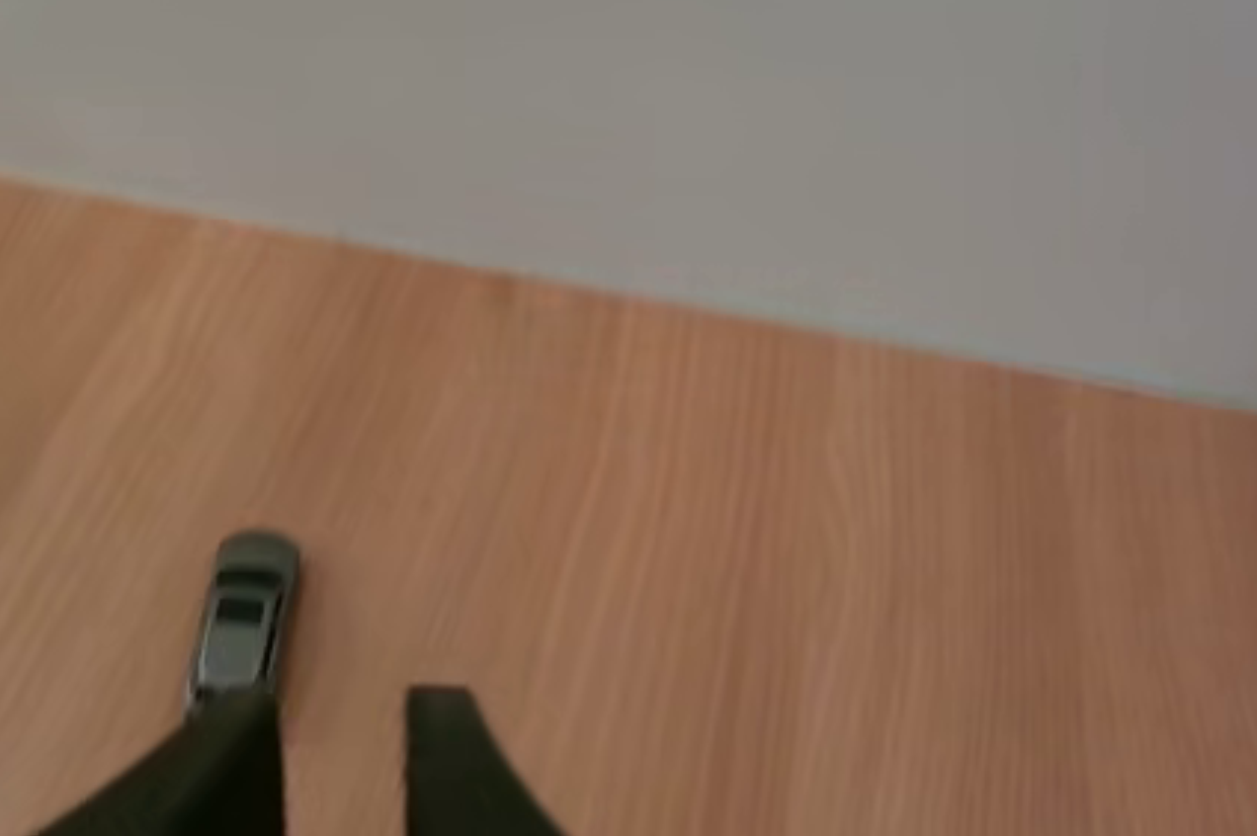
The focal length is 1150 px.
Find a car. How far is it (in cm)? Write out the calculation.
Pixel: (259, 564)
Edges: (203, 617), (282, 632)
Size in the image = √((282 - 203)² + (632 - 617)²) = 80 px
True size ≈ 2.4 cm
Distance from the camera = focal length × true size / size in the image = 1150 × 2.4 / 80 = 34.5 cm
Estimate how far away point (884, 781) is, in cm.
33.2
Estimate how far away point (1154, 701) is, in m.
0.349
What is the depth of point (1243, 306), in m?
0.393
